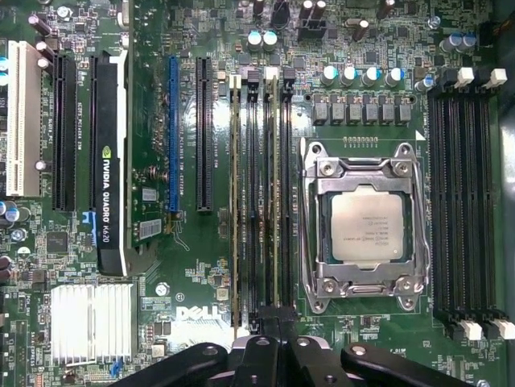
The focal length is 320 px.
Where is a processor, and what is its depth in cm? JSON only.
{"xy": [366, 230], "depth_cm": 18.7}
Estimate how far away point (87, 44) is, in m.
0.190
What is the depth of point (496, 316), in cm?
18.4
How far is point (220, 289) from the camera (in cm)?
18.9
